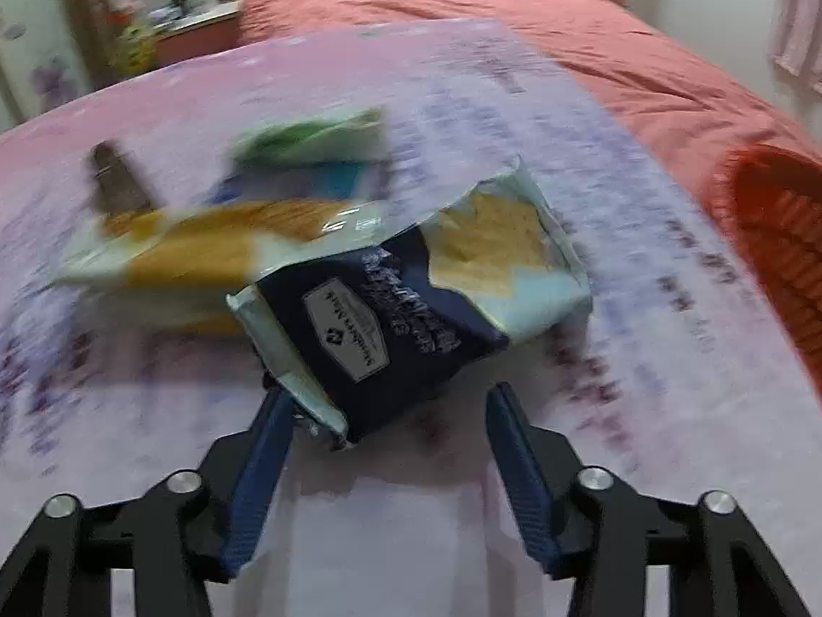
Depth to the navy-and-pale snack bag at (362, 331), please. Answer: 4.8in
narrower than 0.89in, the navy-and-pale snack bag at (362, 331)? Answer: No
